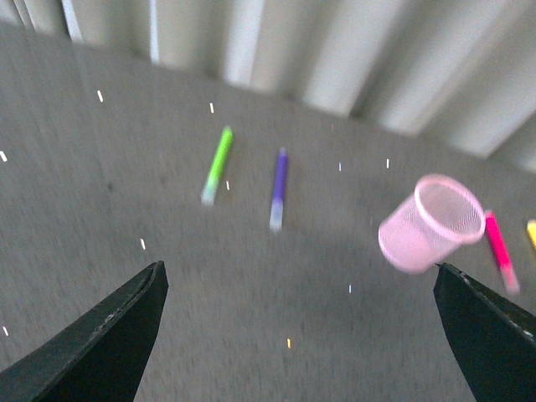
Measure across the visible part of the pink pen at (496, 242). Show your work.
Actual span ≈ 13.8 cm
Endpoints: (485, 211), (515, 293)
Apparent span = √((515 − 485)² + (293 − 211)²) = 87 px
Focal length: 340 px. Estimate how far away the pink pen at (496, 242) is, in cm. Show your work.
Depth = focal length × actual span ÷ apparent span = 340 × 13.8 ÷ 87 = 53.9 cm
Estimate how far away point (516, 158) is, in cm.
66.5
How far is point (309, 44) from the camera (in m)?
0.545
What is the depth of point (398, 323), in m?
0.391
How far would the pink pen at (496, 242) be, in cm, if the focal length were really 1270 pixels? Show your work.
Depth = focal length × actual span ÷ apparent span = 1270 × 13.8 ÷ 87 = 201.4 cm
